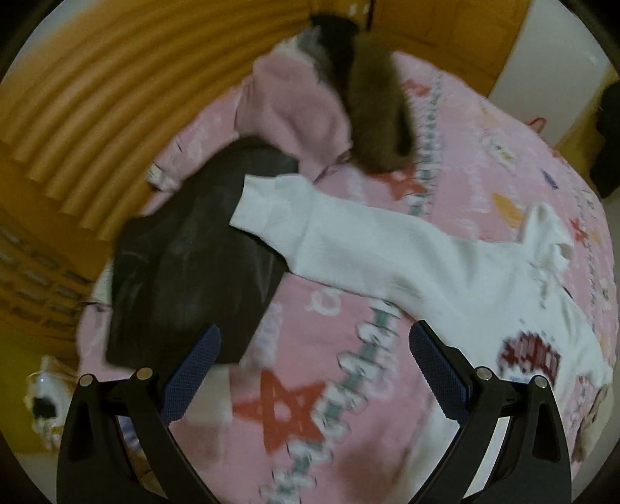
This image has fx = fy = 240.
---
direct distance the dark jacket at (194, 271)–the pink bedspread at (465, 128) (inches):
37.0
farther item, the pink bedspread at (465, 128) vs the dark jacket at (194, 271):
pink bedspread
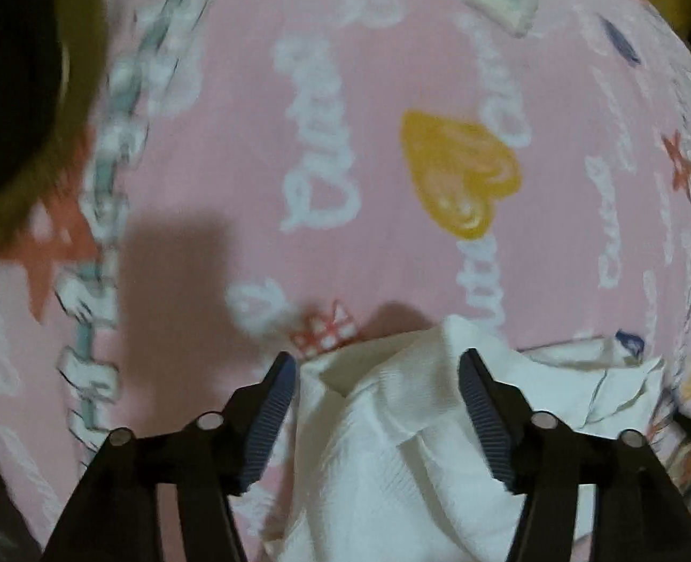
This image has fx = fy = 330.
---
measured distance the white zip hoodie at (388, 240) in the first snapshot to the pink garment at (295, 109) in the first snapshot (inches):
12.6
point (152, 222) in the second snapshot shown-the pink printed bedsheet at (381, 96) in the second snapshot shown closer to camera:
point (152, 222) in the second snapshot shown
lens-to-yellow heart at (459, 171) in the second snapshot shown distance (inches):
9.9
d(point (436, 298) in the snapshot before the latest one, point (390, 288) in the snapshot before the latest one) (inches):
4.0
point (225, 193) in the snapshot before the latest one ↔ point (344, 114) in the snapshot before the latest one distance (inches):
11.0
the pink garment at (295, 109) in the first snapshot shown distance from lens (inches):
16.0
